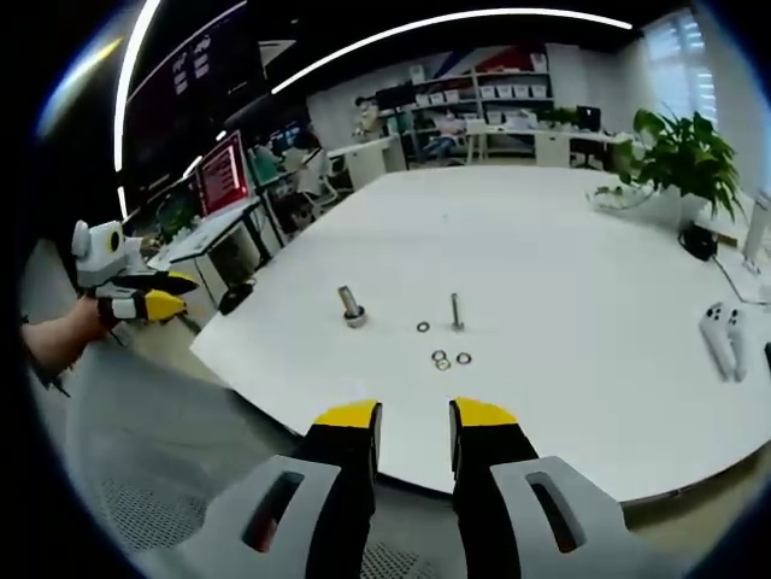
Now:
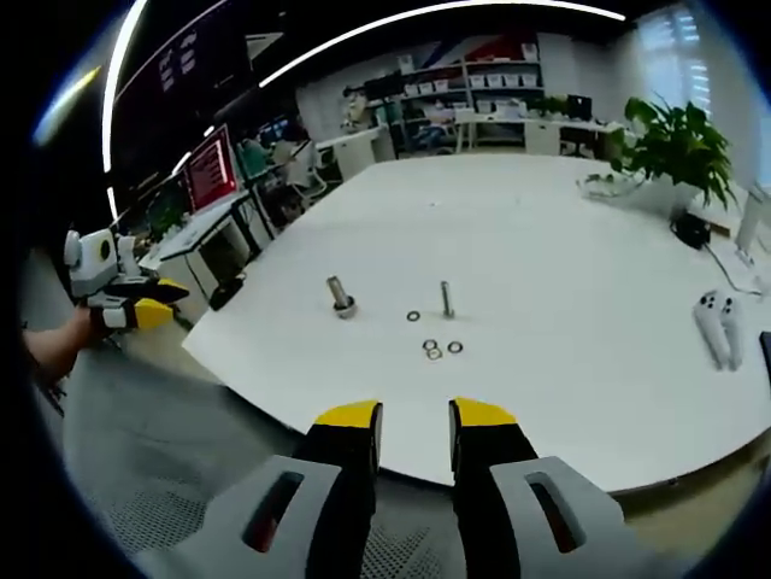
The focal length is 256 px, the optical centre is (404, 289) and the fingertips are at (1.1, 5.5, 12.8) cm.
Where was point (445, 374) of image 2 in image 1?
[453, 384]
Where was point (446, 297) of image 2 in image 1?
[456, 308]
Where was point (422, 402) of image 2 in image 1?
[427, 411]
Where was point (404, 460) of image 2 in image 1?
[407, 469]
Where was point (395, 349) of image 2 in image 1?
[403, 358]
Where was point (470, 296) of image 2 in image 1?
[479, 307]
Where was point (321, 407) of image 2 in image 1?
[322, 408]
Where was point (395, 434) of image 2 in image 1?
[399, 443]
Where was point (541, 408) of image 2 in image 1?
[546, 417]
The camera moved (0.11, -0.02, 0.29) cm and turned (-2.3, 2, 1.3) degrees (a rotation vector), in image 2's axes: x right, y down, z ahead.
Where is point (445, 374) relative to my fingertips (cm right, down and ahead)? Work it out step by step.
Match in image 1: (453, 384)
Lens distortion: small
Without the rotation = (453, 384) rotated by (2.3, -2, -1.3) degrees = (445, 371)
Disparity in y = 371 − 374 = -3 px, too small to triangulate
Estimated depth ≈ 28.7 cm
Right of the camera ≈ 4.7 cm
Down from the camera ≈ 9.9 cm
From the fingertips = (right, down, depth) − fingertips = (4.7, 9.9, 28.7) − (1.1, 5.5, 12.8) = (3.6, 4.4, 15.9) cm
If I closed now, would that point be between the fingertips? no
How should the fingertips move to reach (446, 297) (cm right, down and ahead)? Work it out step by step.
Match in image 1: (456, 308)
Lens distortion: small
Without the rotation = (456, 308) rotated by (2.3, -2, -1.3) degrees = (447, 297)
Disparity in x = 447 − 446 = 1 px, too small to triangulate
Estimated depth ≈ 32.7 cm
Right of the camera = (x − centre x) × depth / focal length = (446 − 404) × 32.7 / 256 = 5.4 cm
Down from the camera = (y − centre y) × depth / focal length = (297 − 289) × 32.7 / 256 = 1.0 cm
From the fingertips = (right, down, depth) − fingertips = (5.4, 1.0, 32.7) − (1.1, 5.5, 12.8) = (4.3, -4.5, 19.9) cm
If I closed now, would that point be between the fingertips? no
